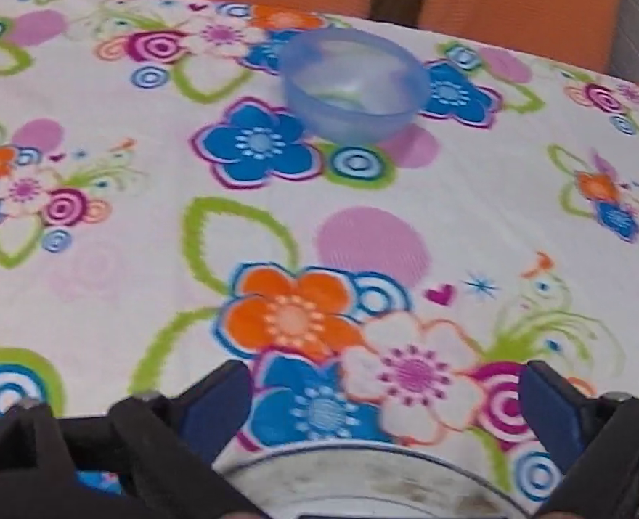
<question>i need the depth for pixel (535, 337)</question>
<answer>It's about 275 millimetres away.</answer>
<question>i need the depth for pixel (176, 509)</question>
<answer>It's about 70 millimetres away.</answer>
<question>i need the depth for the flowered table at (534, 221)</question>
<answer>It's about 331 millimetres away.</answer>
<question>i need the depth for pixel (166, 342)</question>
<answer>It's about 240 millimetres away.</answer>
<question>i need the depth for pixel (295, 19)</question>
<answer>It's about 431 millimetres away.</answer>
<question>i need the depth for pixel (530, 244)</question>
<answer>It's about 318 millimetres away.</answer>
